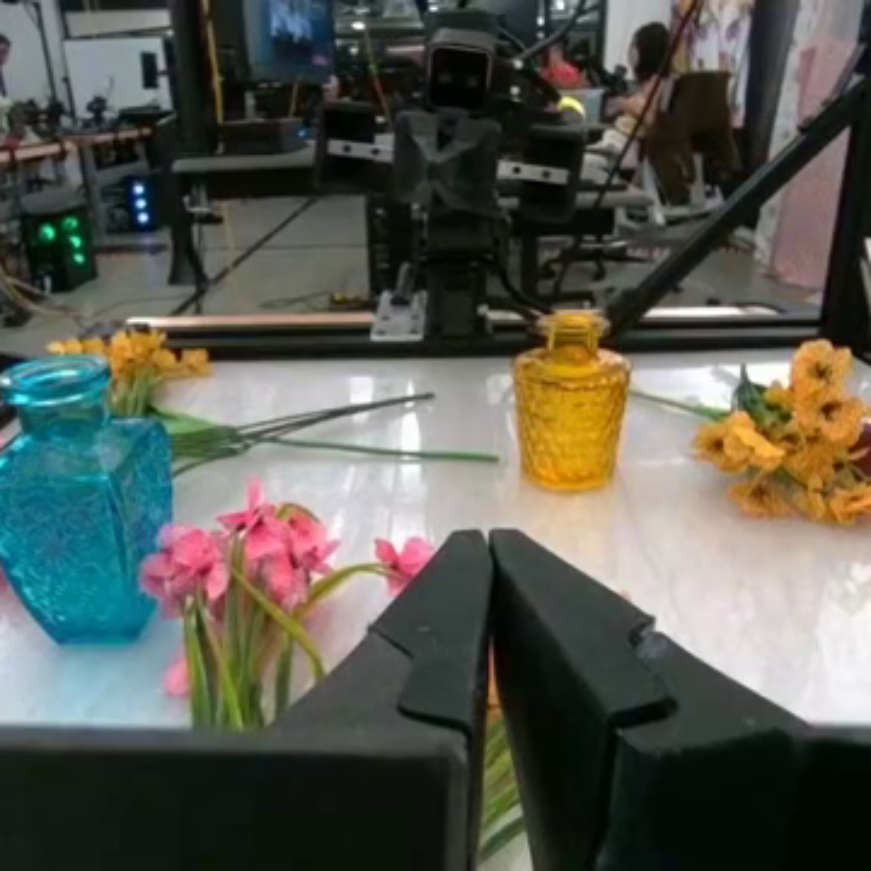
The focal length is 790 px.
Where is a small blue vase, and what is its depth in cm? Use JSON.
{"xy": [73, 492], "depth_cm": 32.1}
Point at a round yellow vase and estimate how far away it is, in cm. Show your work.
Pixel: (572, 376)
Endpoints: (570, 313), (570, 489)
Apparent size = 489 - 313 = 176 px
True size ~ 10.8 cm
Distance = focal length * true size / apparent size = 790 * 10.8 / 176 = 48.5 cm
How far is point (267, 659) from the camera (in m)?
0.33
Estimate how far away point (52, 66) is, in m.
4.85
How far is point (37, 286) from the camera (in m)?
4.81
